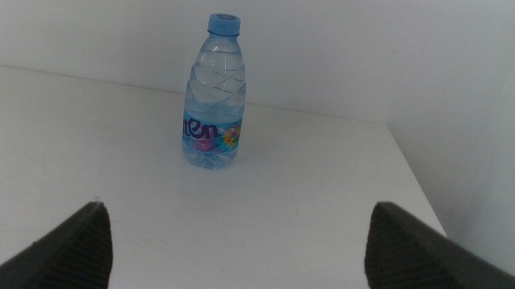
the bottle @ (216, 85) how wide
Probably around 6.1 centimeters.
